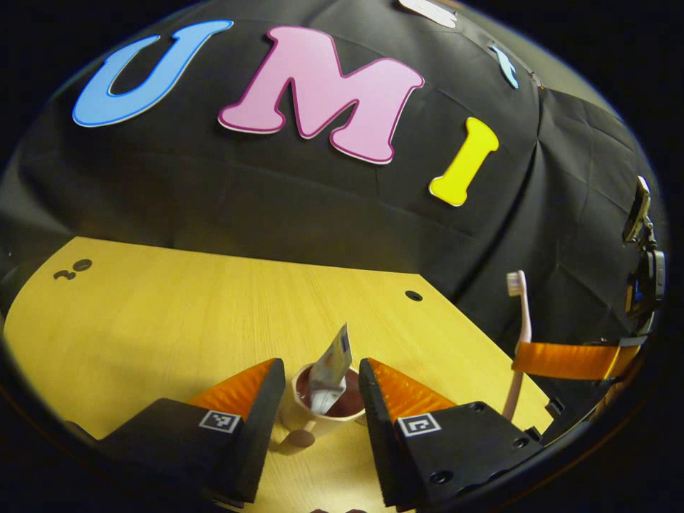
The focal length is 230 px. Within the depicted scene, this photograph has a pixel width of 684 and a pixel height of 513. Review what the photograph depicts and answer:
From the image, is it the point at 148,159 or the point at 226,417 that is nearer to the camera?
the point at 226,417

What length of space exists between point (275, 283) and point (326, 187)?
0.25 meters

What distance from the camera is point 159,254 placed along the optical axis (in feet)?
1.26

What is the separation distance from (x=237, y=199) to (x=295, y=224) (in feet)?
0.45

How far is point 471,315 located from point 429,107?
0.83 meters

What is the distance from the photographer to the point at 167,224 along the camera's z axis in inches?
14.48

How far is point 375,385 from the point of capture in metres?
0.10

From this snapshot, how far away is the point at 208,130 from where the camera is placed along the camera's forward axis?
286mm

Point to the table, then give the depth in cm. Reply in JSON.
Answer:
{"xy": [157, 321], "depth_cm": 24.6}

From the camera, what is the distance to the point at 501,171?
0.57 meters

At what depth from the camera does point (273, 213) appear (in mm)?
443

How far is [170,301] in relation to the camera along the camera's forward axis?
11.59 inches

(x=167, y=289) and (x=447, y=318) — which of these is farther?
(x=447, y=318)

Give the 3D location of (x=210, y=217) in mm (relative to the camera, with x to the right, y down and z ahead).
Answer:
(-262, -91, 398)

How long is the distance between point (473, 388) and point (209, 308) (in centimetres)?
50.8

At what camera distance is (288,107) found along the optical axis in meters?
0.31

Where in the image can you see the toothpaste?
(331, 370)

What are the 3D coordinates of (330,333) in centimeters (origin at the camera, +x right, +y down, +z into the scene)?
(-1.8, 15.1, 37.2)

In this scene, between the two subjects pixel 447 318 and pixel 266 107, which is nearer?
pixel 266 107

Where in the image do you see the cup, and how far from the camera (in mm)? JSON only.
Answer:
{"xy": [323, 410], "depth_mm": 153}
